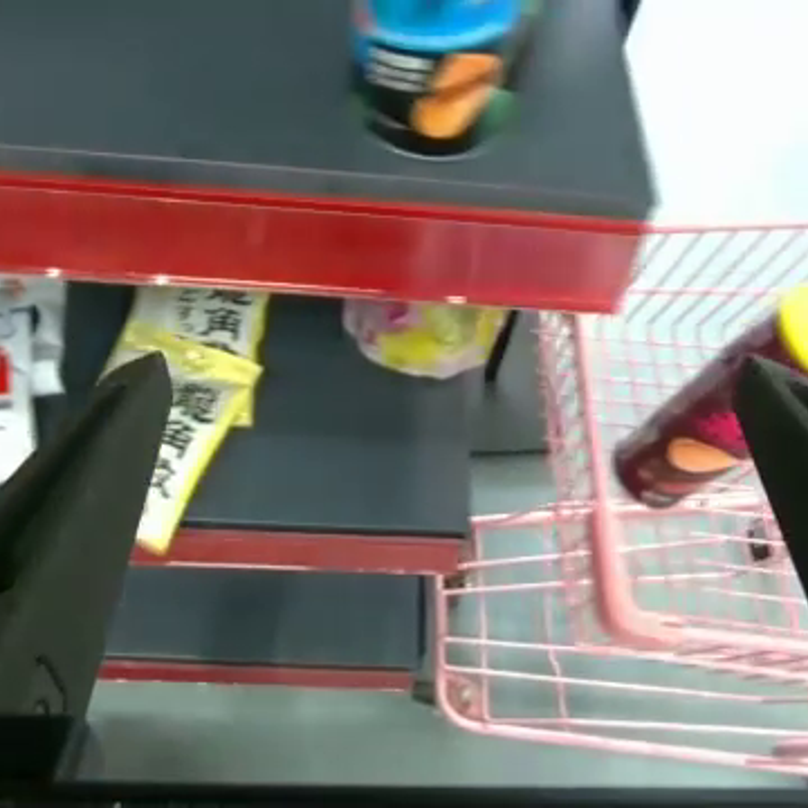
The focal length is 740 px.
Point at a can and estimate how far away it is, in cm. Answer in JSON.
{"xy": [436, 46], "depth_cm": 23.8}
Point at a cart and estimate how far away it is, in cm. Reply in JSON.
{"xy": [672, 636], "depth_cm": 42.0}
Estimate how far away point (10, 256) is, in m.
0.280
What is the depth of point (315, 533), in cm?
64.2
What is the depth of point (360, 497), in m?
0.658
